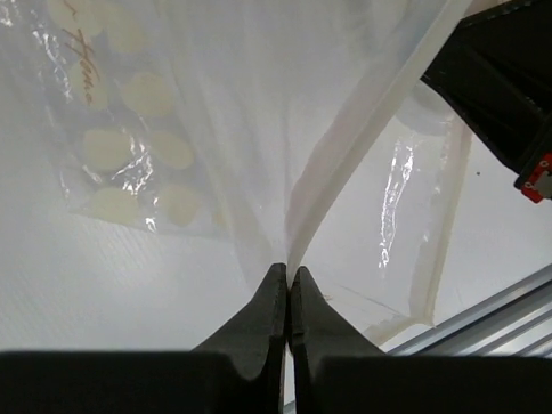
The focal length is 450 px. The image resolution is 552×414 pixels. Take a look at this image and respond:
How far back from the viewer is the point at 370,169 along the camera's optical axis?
0.360 m

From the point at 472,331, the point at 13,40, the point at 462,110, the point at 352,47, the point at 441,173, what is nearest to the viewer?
the point at 462,110

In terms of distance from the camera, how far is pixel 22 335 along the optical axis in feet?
1.114

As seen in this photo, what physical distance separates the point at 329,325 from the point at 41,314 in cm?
31.4

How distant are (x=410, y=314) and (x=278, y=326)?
351 millimetres

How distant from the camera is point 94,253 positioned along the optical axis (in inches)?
13.12

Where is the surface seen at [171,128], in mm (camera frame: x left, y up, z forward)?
(72, 55, 315)

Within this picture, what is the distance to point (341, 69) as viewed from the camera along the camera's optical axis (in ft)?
1.117

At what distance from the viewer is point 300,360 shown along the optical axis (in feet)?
0.237

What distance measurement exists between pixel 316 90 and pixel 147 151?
13.2cm

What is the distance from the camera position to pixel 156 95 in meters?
0.307

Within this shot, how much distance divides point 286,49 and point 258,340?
28.1 centimetres

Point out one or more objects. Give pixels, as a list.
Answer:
- zipper (389,89)

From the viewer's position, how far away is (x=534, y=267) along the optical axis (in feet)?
1.399

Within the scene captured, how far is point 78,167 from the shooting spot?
31.4 centimetres

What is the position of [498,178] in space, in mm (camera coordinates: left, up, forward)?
(-200, 26, 388)

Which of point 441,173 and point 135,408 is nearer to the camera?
point 135,408

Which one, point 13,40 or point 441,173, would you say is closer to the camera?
point 13,40
